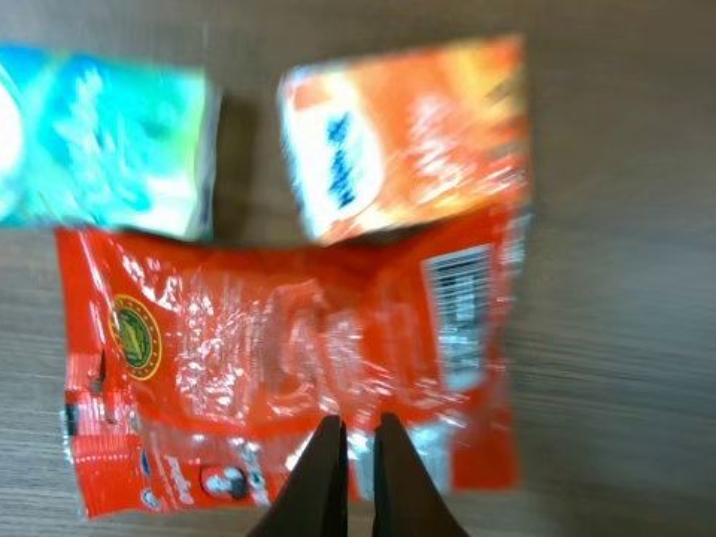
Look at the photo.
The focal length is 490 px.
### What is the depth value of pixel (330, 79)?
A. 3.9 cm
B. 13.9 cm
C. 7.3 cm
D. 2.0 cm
B

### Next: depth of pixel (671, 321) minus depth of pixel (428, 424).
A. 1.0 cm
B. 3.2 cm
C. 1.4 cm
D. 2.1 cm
B

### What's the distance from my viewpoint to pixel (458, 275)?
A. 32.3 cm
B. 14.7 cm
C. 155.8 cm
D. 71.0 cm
B

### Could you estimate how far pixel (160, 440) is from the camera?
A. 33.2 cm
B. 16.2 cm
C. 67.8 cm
B

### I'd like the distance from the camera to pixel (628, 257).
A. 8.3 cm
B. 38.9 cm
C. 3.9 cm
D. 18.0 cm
D

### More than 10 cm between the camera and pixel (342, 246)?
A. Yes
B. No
A

